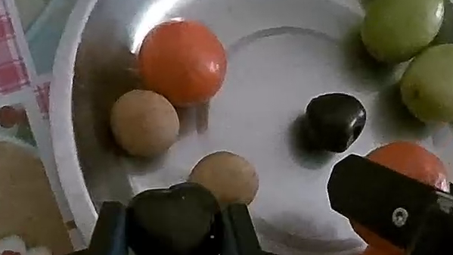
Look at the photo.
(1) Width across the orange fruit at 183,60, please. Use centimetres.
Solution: 3.6 centimetres
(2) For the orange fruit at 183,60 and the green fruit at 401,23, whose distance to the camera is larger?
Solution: the green fruit
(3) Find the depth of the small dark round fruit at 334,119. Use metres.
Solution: 0.189 metres
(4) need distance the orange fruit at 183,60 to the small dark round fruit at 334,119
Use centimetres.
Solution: 7.0 centimetres
